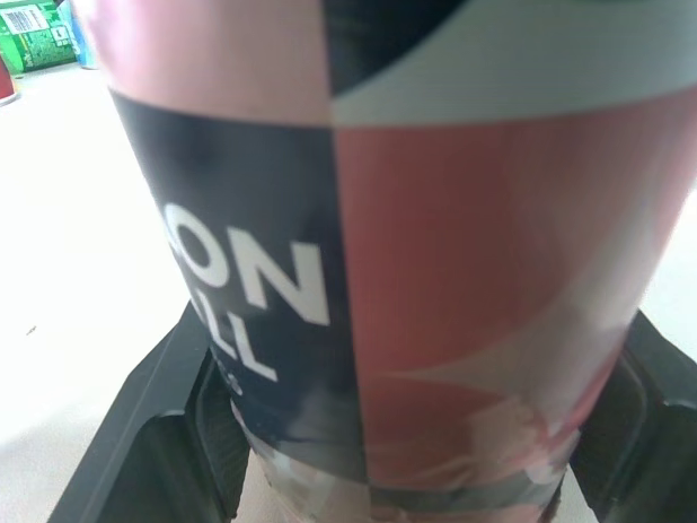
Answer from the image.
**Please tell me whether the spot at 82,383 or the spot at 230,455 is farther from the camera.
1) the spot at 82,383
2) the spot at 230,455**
1)

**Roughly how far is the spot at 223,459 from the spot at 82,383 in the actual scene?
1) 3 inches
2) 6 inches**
1)

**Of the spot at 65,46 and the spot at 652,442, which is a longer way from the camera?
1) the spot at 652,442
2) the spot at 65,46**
2)

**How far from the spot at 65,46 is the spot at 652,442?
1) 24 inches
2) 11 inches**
1)

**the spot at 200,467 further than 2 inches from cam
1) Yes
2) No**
1)

